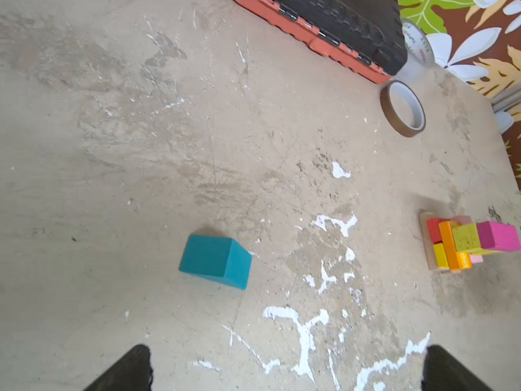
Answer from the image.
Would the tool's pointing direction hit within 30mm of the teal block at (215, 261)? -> Nope
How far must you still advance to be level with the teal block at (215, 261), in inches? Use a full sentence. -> Measured along the approach axis, the fingertips are short of the teal block at (215, 261) by 4in.
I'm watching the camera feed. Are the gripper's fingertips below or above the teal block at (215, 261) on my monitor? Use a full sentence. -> The gripper's fingertips appear below the teal block at (215, 261) in the image.
